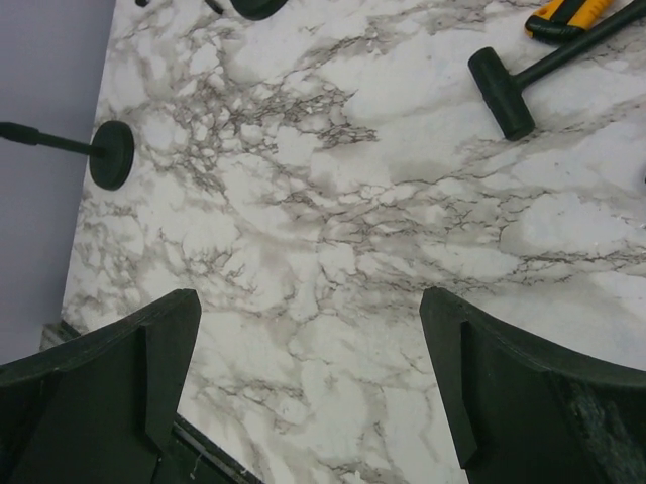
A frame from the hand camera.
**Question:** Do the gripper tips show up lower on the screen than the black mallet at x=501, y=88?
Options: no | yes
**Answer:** yes

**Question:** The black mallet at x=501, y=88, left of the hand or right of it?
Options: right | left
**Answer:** right

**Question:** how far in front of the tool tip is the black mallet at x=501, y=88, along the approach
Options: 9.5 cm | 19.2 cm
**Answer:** 19.2 cm

